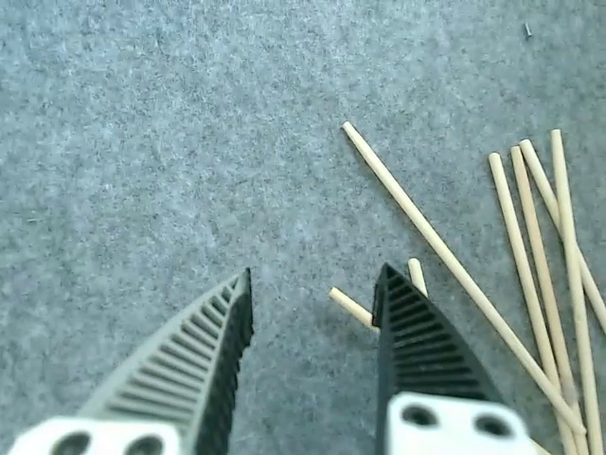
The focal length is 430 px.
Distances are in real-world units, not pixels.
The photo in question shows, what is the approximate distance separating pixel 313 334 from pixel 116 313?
87mm

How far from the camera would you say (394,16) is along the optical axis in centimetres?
24.6

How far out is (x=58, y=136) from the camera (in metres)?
0.19

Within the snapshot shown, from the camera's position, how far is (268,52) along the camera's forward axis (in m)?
0.22

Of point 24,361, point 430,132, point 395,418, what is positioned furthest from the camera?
point 430,132

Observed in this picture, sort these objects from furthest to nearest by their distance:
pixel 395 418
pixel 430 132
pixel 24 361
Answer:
pixel 430 132
pixel 24 361
pixel 395 418

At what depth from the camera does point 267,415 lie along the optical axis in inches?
7.39

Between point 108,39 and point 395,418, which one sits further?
point 108,39

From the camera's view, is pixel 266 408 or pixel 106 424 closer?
pixel 106 424

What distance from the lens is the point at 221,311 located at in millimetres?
111

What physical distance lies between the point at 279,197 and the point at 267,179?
0.01m

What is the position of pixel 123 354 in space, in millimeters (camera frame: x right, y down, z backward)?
(-74, 51, -178)

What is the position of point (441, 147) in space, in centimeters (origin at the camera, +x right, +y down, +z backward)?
(7.8, -4.6, -23.8)

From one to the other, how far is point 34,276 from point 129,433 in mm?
131

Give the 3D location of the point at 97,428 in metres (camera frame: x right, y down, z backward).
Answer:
(-0.035, 0.034, -0.073)

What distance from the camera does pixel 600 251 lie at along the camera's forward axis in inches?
10.17

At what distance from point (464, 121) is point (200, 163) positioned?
0.15 metres

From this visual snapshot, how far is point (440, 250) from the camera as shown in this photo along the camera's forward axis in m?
0.22

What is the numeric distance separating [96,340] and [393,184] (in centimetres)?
15.4

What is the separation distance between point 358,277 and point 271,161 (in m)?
0.07

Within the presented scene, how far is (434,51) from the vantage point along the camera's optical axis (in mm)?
249

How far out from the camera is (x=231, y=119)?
0.21 meters

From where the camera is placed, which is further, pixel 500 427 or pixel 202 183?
pixel 202 183
